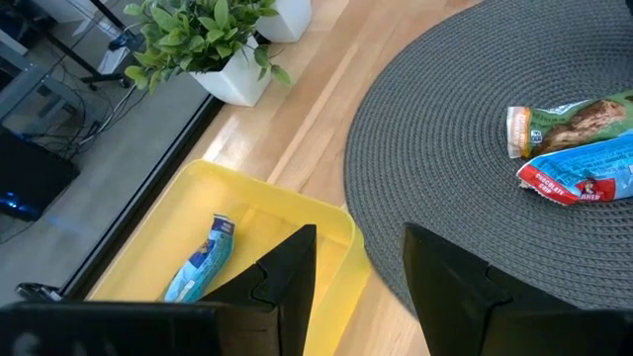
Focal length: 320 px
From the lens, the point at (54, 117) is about 2.506 m away.
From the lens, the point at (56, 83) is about 2.459 m away.
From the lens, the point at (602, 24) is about 0.273 m away.
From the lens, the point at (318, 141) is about 0.336 m away.
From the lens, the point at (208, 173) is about 0.299 m away.
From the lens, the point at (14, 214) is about 2.143 m away.
